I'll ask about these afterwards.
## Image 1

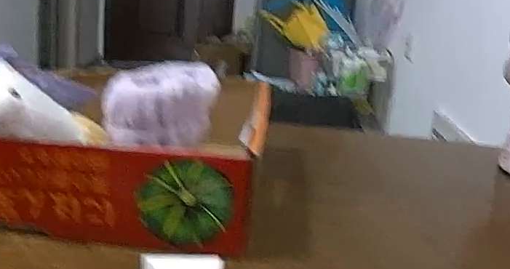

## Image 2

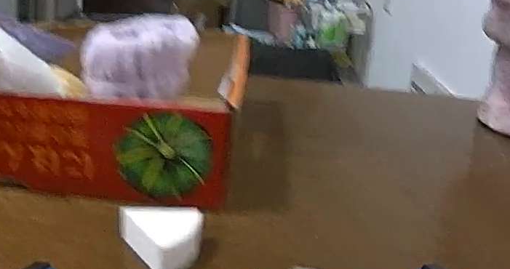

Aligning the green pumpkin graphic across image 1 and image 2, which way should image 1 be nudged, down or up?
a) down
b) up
b
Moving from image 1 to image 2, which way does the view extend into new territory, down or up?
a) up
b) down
b
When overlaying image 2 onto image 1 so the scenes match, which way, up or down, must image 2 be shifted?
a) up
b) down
b
